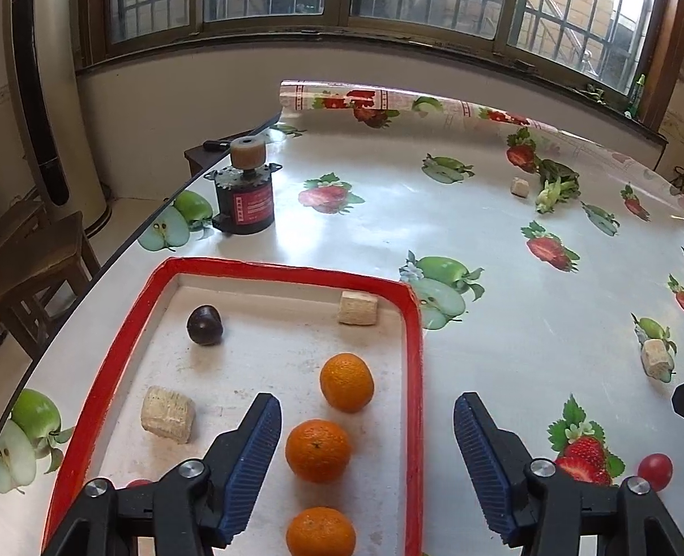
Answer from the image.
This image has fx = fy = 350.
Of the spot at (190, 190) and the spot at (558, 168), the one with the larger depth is the spot at (558, 168).
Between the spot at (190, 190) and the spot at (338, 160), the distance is 21.2cm.
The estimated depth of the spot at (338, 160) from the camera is 47.2cm.
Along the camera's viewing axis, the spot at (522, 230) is 37.9cm out.
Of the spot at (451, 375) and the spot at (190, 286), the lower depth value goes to the spot at (451, 375).
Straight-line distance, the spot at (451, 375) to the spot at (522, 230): 23.7cm.
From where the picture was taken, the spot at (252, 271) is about 26.5cm away.
